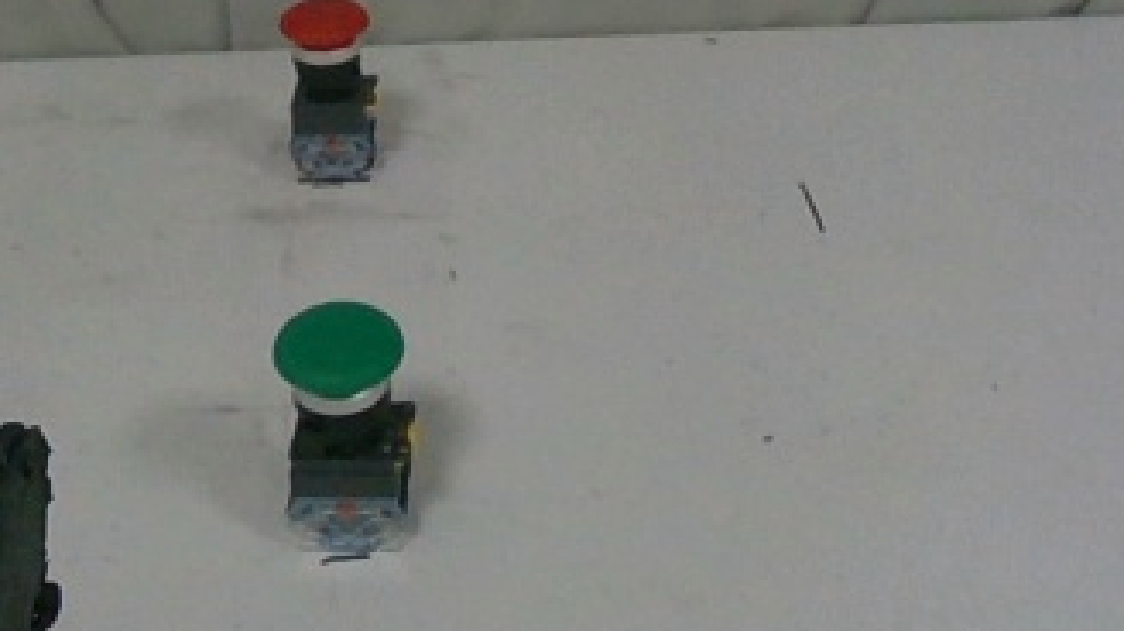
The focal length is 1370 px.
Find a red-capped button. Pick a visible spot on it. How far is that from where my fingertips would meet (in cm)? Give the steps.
Where the fingertips would meet: at (548, 430), depth: about 10.0 cm
Red-capped button: at (320, 22), depth: about 58.2 cm
Forward = object depth - fingertip depth = 58.2 - 10.0 = 48.2 cm
Right of the fingertips: about -5.9 cm
Down from the fingertips: about -6.5 cm
Straight-line distance = sqrt(forward^2 + right^2 + down^2) = sqrt(48.2^2 + (-5.9)^2 + (-6.5)^2) = 49.0 cm
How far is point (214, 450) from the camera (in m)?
0.468
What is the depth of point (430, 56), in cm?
71.1
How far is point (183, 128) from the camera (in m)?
0.655
